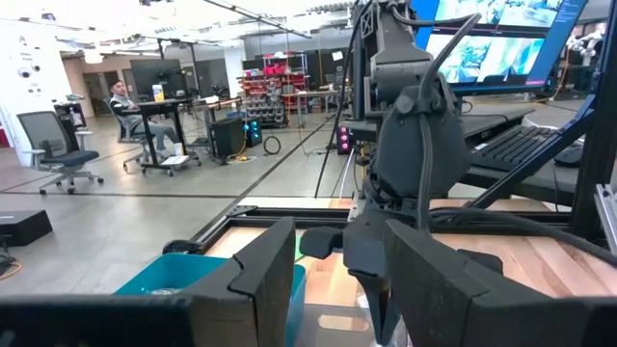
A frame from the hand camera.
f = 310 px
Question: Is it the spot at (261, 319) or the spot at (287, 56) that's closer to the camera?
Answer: spot at (261, 319)

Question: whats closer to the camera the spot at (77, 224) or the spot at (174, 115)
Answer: spot at (77, 224)

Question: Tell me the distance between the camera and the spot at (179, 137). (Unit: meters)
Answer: 4.35

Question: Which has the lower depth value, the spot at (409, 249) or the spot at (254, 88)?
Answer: spot at (409, 249)

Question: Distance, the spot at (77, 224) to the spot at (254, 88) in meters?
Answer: 3.39

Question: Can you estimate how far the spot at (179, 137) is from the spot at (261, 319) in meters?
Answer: 4.70

